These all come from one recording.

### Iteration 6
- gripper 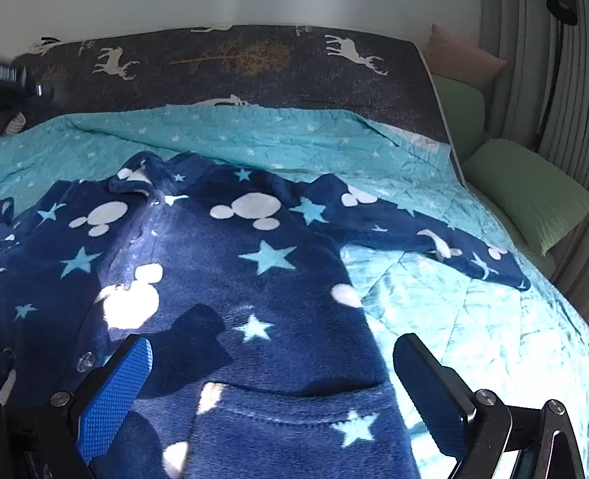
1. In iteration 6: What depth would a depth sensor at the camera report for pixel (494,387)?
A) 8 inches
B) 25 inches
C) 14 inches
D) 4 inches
A

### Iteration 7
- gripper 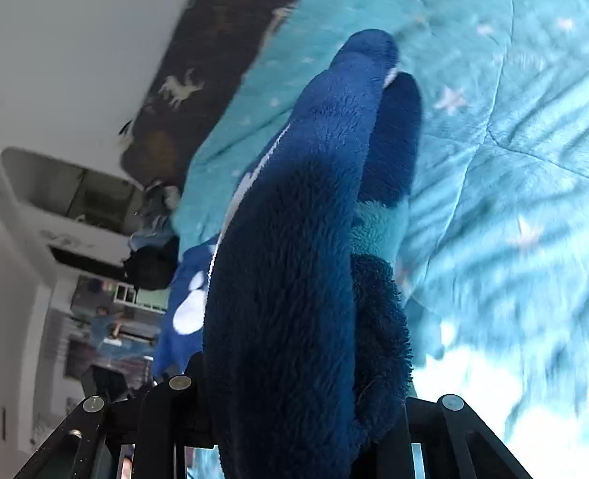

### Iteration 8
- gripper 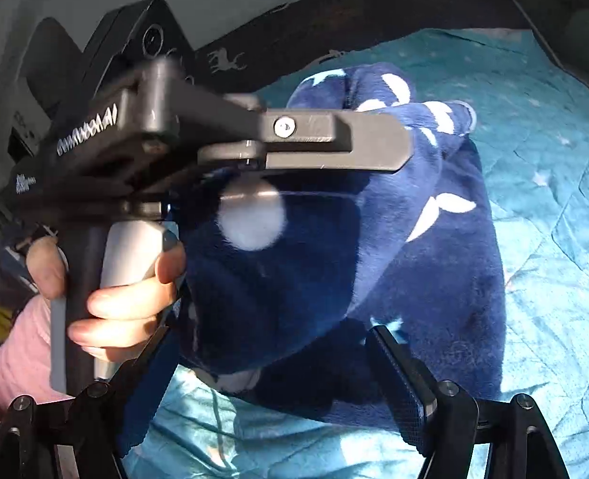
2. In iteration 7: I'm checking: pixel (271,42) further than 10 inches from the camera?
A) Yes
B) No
A
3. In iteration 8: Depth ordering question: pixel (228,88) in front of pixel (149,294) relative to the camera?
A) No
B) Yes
A
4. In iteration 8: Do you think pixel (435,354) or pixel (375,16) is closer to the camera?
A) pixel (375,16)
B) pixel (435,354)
B
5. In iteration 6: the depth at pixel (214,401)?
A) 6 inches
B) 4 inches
A
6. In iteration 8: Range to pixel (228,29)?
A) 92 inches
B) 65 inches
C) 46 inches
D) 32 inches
C
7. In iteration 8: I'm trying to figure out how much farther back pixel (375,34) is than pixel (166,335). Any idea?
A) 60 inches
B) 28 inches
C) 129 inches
B
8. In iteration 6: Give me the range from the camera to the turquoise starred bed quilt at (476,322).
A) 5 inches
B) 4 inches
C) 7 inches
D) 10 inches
D
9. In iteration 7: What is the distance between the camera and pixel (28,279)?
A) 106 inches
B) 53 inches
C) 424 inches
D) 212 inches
A
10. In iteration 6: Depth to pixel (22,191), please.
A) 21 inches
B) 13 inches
A
